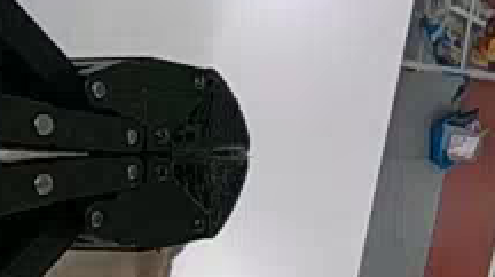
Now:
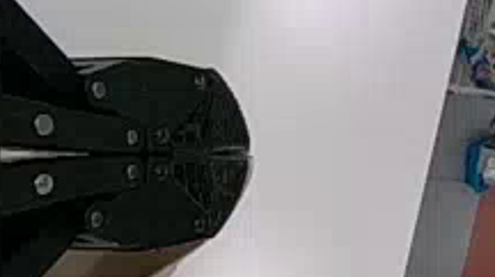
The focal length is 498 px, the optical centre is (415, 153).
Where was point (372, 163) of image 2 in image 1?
[328, 136]
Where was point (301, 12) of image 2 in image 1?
out of view
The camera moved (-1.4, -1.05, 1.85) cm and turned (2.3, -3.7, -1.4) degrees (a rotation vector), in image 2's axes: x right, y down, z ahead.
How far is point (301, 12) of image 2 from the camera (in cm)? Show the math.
Same point in image 1: out of view, so can't triangulate
Depth by eye: about 44.2 cm
